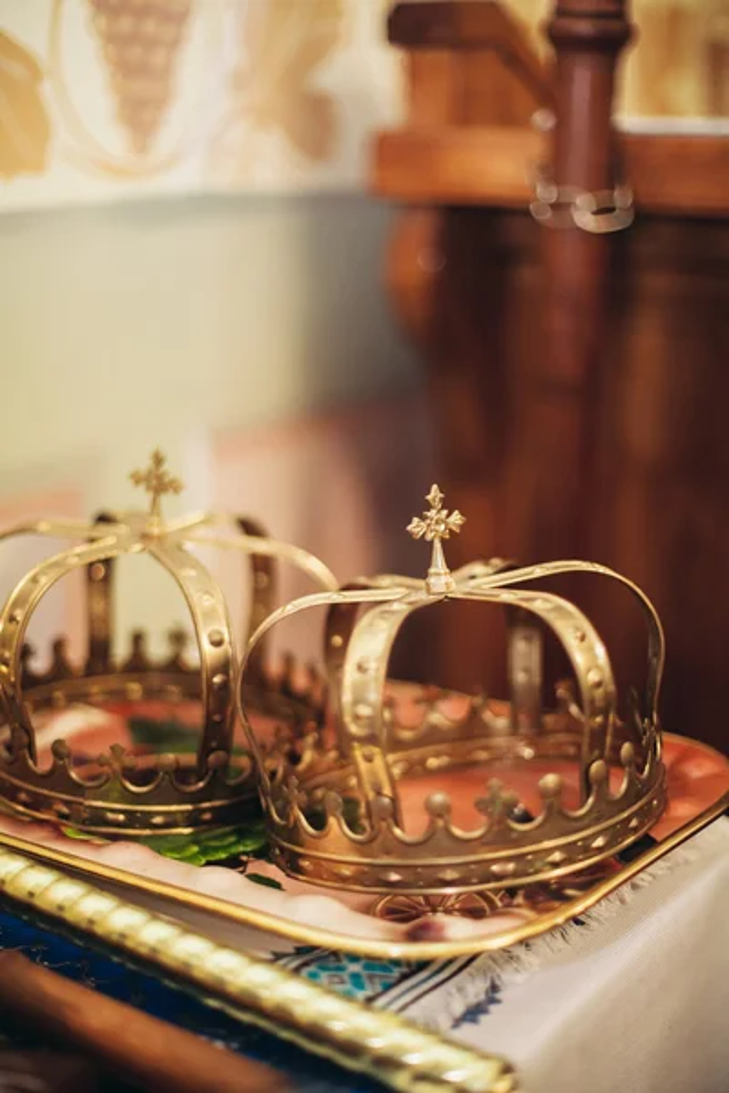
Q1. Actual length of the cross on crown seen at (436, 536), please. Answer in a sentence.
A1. From one end to the other, the cross on crown seen at (436, 536) is roughly 5.0cm.

